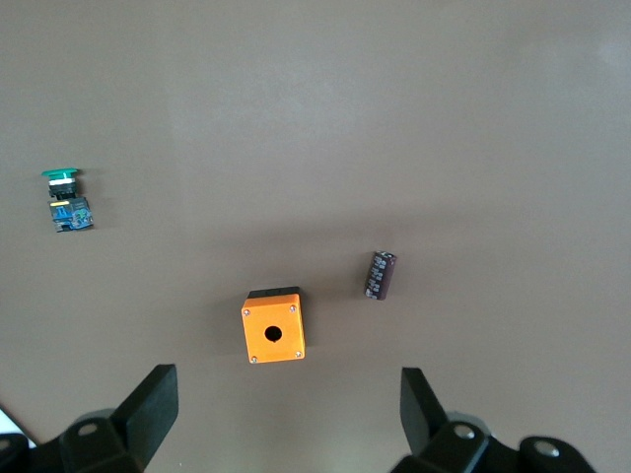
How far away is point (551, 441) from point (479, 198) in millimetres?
464

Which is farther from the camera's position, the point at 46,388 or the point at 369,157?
the point at 46,388

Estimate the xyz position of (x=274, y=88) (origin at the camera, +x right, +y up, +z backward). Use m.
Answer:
(-0.055, 0.190, -0.482)

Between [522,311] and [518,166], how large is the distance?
0.213m

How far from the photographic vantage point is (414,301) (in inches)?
21.66

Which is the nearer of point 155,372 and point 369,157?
point 155,372

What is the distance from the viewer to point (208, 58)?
472mm

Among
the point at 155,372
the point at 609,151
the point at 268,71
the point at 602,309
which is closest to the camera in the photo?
the point at 155,372

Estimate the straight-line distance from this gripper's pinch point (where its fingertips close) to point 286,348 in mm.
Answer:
340

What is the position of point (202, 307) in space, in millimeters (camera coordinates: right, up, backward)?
(-165, -100, -545)

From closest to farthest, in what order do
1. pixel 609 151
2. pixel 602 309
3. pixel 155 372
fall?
1. pixel 155 372
2. pixel 609 151
3. pixel 602 309

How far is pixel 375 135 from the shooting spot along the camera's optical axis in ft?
1.632

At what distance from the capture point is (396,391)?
58.3cm

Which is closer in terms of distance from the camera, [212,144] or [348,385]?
[212,144]

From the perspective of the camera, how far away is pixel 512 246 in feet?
1.756

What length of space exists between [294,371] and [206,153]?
33.7 centimetres

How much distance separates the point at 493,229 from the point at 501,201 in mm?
39

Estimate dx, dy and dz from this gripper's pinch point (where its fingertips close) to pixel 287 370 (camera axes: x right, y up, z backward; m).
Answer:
(-0.035, -0.138, -0.406)

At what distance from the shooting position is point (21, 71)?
47.1 centimetres

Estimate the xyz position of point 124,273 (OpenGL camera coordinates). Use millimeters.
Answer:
(-270, -50, -531)

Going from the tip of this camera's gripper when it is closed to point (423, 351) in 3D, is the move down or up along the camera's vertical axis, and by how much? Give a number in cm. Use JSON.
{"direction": "down", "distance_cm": 11.0}

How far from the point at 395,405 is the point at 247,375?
23.2 centimetres

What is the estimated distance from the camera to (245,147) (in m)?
0.497

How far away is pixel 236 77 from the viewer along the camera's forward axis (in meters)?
0.478

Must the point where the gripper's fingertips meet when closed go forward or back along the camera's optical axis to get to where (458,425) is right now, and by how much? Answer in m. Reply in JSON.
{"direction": "back", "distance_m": 0.056}

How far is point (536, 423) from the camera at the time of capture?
1.971ft

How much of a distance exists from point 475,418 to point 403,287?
0.831ft
